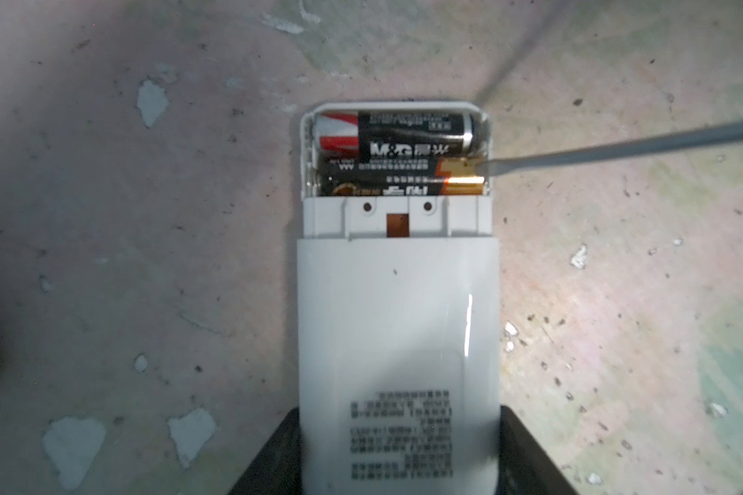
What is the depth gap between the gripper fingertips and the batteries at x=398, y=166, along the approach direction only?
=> 3.0 centimeters
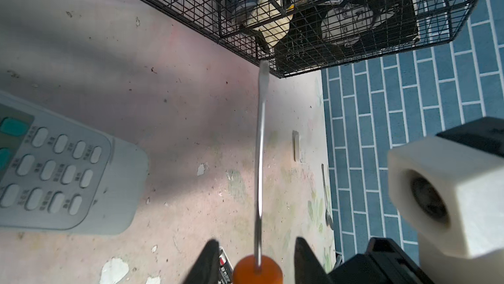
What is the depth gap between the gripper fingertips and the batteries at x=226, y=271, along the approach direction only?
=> 8.7 centimeters
